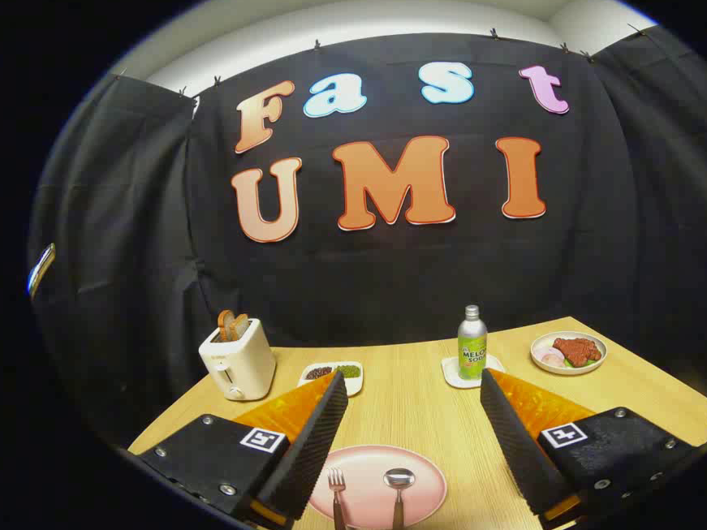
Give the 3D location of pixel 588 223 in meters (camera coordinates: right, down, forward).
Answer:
(0.767, -0.168, 0.620)

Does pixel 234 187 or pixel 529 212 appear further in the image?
pixel 234 187

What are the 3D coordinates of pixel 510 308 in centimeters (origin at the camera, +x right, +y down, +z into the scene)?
(49.9, 16.3, 74.2)

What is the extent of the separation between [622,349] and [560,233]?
1.559 feet

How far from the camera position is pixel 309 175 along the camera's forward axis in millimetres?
814

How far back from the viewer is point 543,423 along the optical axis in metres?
0.064

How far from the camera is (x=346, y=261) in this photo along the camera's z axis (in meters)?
0.841

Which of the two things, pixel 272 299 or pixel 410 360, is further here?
pixel 272 299

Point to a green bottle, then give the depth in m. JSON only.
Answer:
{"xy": [471, 344], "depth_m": 0.456}

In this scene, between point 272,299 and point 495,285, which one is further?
point 272,299

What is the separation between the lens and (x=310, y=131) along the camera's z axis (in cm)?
78.6

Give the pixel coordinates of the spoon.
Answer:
(399,499)

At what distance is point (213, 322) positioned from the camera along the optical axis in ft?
3.295

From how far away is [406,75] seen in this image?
67.2 centimetres

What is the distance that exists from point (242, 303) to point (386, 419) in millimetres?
767

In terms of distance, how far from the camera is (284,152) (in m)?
0.821

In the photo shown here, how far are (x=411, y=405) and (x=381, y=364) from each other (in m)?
0.192

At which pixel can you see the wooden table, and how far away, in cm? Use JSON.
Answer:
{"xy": [413, 406], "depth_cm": 44.1}

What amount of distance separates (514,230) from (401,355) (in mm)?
544

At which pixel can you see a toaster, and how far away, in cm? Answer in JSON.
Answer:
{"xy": [238, 358], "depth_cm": 48.1}

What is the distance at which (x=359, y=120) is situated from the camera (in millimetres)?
740

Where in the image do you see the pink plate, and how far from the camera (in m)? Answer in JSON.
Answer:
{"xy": [373, 462], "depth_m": 0.296}

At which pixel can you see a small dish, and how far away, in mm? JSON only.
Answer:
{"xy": [353, 374], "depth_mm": 574}
